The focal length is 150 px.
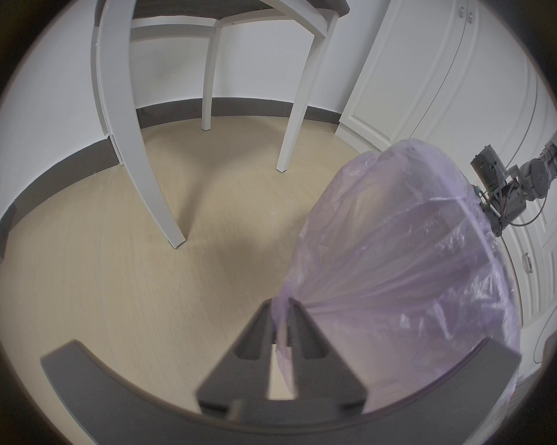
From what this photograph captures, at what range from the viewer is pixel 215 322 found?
184 millimetres

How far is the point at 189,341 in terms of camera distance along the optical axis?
6.19 inches

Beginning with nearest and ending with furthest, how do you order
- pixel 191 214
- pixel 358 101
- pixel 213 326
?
pixel 213 326 → pixel 191 214 → pixel 358 101

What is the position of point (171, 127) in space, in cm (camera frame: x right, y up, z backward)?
(-44.3, 40.2, -47.4)

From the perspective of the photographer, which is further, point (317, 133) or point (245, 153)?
point (317, 133)

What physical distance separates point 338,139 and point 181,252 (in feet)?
3.06

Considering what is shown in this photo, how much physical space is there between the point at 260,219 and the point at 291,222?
6.8 centimetres

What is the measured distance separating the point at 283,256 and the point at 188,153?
409 millimetres

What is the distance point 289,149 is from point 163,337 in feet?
1.52

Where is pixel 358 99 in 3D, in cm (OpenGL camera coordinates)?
(42.7, 66.3, -59.3)

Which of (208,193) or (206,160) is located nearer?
(208,193)

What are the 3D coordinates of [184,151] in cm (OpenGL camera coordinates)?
(-29.1, 22.6, -39.2)

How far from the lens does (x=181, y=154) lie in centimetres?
37.9

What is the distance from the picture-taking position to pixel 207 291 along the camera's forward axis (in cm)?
20.6

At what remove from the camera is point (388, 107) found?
1.620ft

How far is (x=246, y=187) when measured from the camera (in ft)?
1.17

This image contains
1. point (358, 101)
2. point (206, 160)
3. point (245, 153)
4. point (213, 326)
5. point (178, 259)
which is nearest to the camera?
point (213, 326)

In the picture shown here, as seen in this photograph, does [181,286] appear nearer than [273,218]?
Yes

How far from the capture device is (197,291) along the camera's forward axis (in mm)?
202

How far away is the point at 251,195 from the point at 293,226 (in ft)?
0.40

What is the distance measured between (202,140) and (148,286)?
1.557ft

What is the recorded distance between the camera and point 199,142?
43.7 cm

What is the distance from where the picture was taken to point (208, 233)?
0.26 meters
